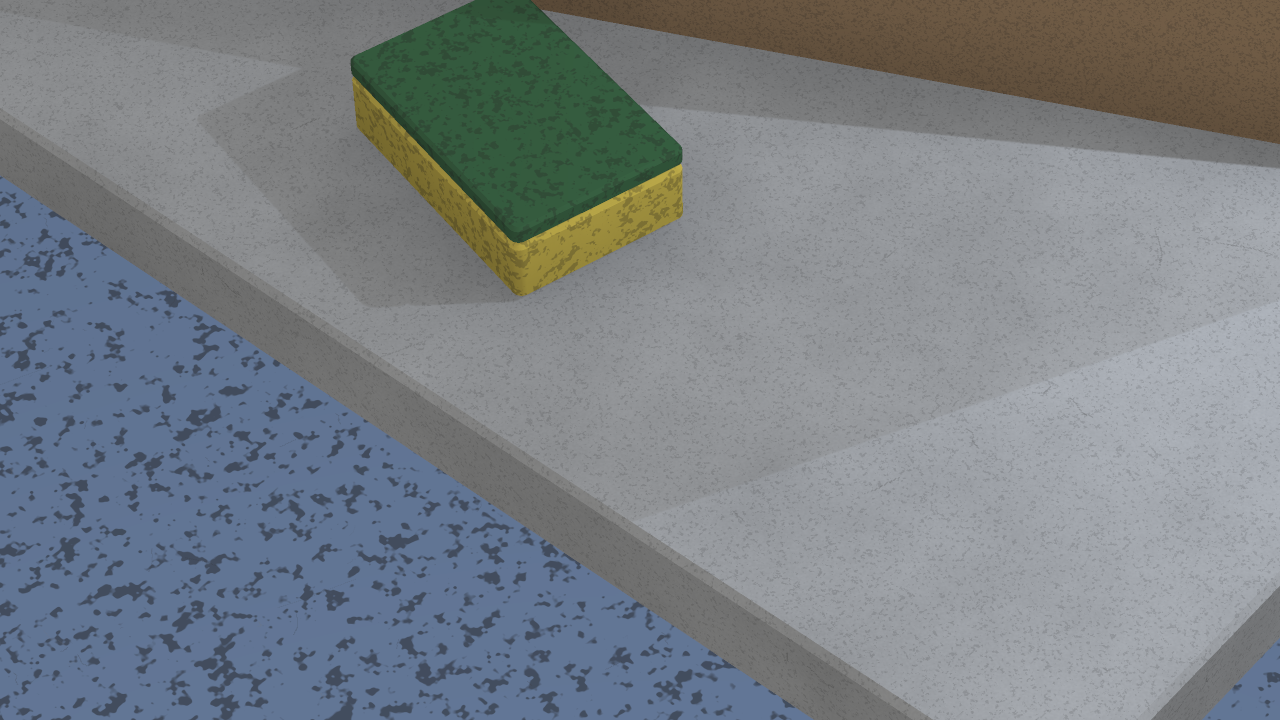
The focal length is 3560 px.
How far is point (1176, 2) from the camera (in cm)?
98.2
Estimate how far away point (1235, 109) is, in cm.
100.4
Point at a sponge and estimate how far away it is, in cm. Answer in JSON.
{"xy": [517, 140], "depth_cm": 97.5}
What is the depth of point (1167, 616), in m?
0.892
